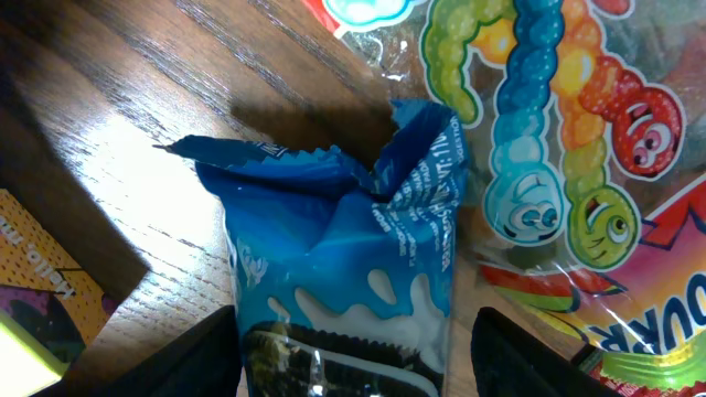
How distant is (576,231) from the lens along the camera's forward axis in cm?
7.5

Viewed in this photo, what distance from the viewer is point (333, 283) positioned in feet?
0.176

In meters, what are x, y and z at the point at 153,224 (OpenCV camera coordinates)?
(-0.050, 0.006, 0.088)

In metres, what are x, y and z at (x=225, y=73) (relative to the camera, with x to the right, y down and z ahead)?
(-0.029, -0.028, 0.080)

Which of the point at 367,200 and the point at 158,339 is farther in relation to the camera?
the point at 158,339

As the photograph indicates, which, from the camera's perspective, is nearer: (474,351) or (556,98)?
(556,98)

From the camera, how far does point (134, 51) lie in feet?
0.248

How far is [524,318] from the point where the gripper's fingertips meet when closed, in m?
0.058

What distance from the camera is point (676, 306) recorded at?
0.271 ft

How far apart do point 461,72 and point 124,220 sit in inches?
3.29

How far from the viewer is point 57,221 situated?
3.31 inches

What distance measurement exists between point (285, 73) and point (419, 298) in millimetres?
57

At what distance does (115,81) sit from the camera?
0.077 m

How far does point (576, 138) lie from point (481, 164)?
0.062 ft

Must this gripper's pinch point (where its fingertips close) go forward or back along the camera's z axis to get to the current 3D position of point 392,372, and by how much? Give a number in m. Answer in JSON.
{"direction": "back", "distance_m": 0.038}

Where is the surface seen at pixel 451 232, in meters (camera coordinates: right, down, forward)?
(0.016, 0.005, 0.058)

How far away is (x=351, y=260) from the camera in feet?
0.173

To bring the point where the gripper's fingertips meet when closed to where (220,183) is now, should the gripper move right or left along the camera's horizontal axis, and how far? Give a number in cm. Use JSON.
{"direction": "left", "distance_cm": 2.2}

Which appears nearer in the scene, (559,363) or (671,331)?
(559,363)

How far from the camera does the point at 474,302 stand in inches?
4.31

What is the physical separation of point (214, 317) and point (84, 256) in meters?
0.037

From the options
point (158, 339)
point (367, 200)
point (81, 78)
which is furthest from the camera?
point (158, 339)

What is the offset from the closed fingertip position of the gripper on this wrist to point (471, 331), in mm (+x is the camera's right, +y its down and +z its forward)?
(38, 8, 18)

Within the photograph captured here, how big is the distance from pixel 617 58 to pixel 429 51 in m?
0.036

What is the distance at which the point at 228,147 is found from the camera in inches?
2.59

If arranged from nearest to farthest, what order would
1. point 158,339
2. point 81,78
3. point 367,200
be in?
point 367,200 < point 81,78 < point 158,339
